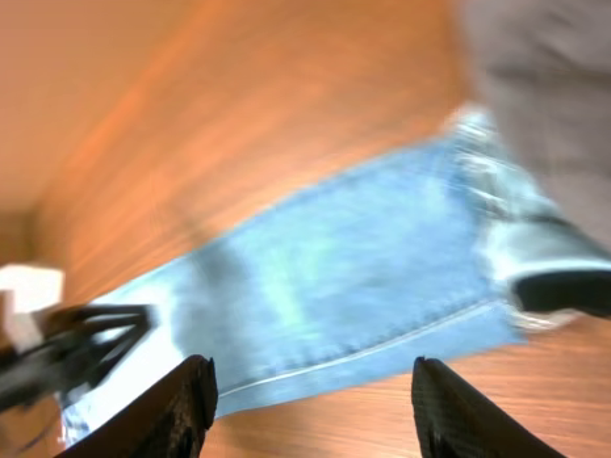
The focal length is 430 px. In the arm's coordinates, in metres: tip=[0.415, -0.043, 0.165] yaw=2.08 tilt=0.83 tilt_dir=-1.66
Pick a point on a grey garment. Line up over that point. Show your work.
Grey garment: pixel (609, 58)
Where the gripper would land: (527, 291)
Offset right in the picture ≈ 0.036 m
Offset up in the picture ≈ 0.101 m
Picture right, in the arm's axes = (cos(yaw), sin(yaw)) = (cos(2.08), sin(2.08)) = (-0.487, 0.873)
Picture up, in the arm's axes = (-sin(yaw), cos(yaw)) = (-0.873, -0.487)
Move = offset right * picture right + offset up * picture up = 0.036 * (-0.487, 0.873) + 0.101 * (-0.873, -0.487) = (-0.106, -0.018) m
Goal = tip + move = (0.415, -0.043) + (-0.106, -0.018) = (0.309, -0.061) m
Distance to move = sqrt((-0.106)^2 + (-0.018)^2) = 0.108 m
Lined up before moving (within 0.02 m)? 0.108 >= 0.02, so no
